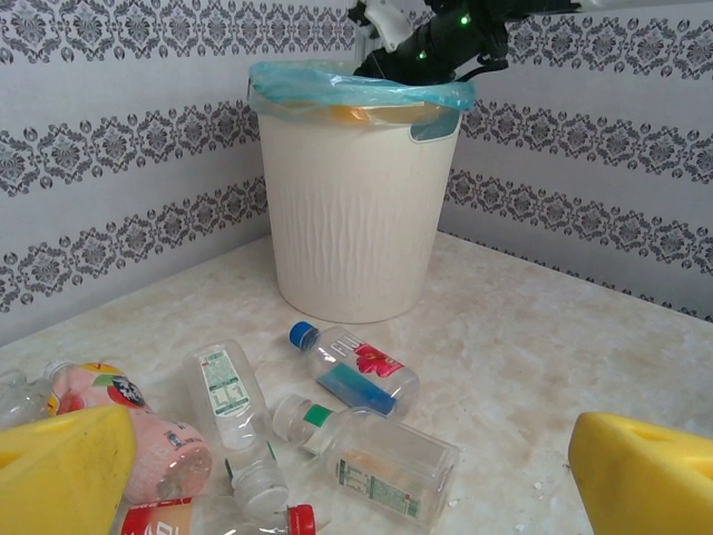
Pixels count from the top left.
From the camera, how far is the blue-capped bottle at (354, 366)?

43.7 cm

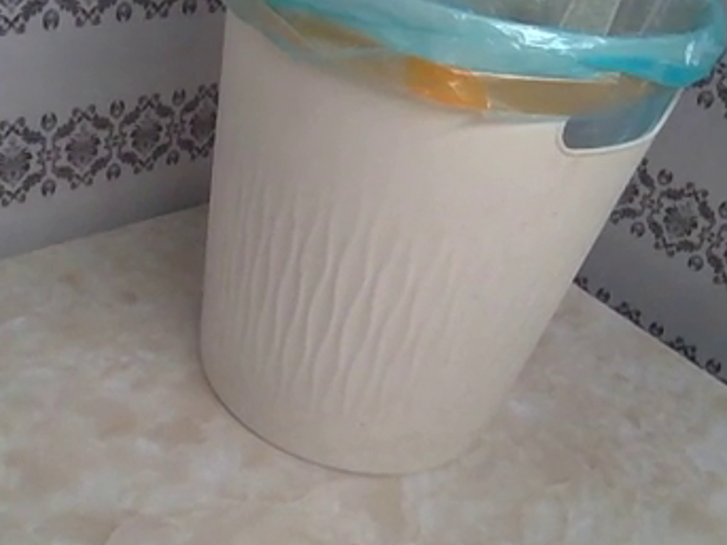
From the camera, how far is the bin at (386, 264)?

42.7 cm

